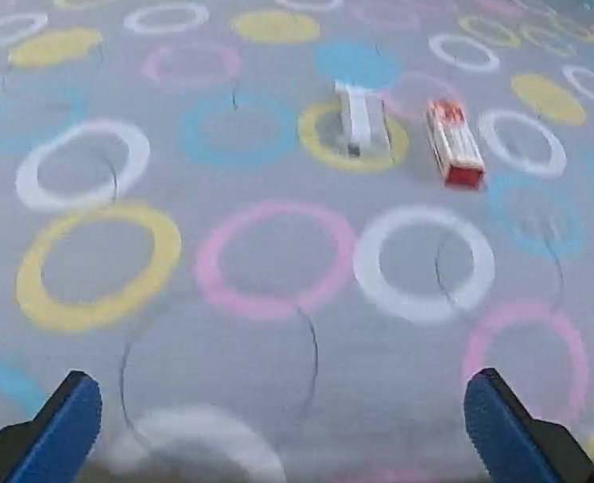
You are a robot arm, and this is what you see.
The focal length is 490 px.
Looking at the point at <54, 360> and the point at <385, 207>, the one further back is the point at <385, 207>.
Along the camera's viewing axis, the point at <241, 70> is 475 millimetres out.
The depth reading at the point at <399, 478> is 248 millimetres.
